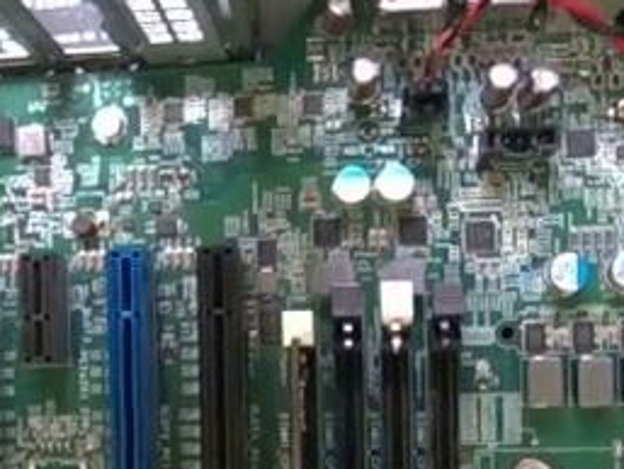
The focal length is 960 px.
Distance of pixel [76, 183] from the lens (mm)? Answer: around 224 mm
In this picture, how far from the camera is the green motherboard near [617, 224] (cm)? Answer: around 21.7 cm
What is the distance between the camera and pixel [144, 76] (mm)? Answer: around 226 mm
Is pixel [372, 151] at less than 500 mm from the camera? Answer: yes
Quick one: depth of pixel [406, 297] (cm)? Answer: around 19.8 cm
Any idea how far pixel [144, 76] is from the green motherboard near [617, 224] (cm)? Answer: around 11.1 cm
